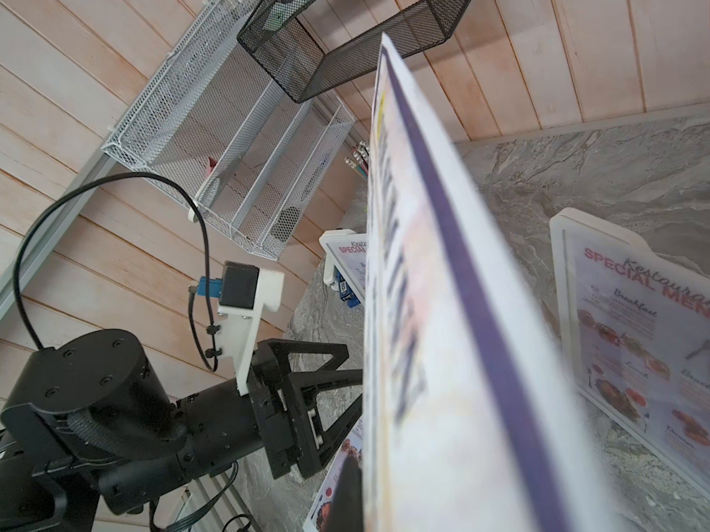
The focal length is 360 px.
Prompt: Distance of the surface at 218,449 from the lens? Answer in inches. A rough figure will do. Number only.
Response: 10

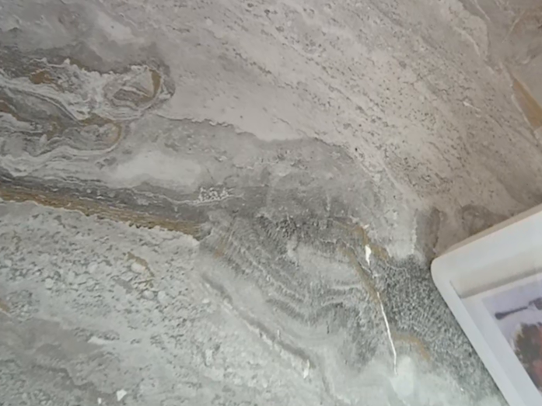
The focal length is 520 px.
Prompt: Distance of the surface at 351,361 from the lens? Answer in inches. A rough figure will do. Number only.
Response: 9

